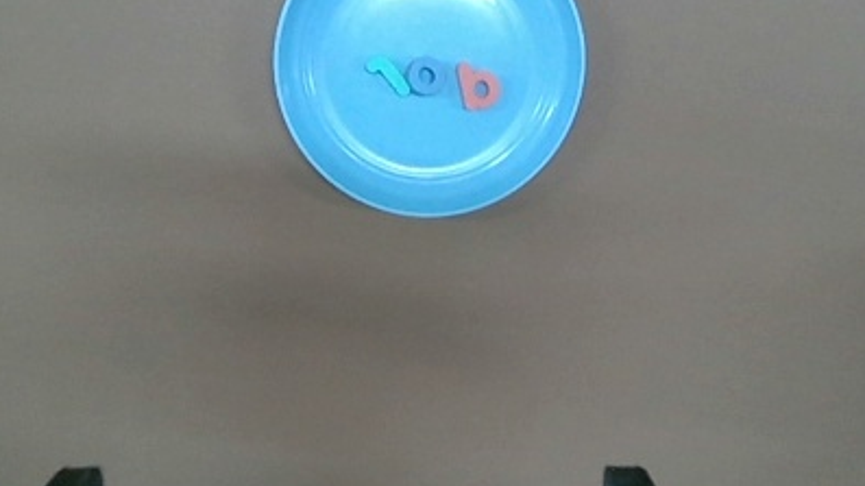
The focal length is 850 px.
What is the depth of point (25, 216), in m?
0.569
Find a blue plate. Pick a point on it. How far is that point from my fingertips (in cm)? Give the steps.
Where the fingertips would meet: pixel (356, 485), depth ≈ 16.4 cm
Blue plate: pixel (430, 59), depth ≈ 55.3 cm
Ahead = object depth - fingertip depth = 55.3 - 16.4 = 38.9 cm
Right of the fingertips ≈ 2.4 cm
Down from the fingertips ≈ -13.2 cm
Total distance = √(ahead² + right² + down²) = √(38.9² + 2.4² + (-13.2)²) = 41.1 cm
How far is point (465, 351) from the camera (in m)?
0.601
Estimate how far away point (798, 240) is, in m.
0.594
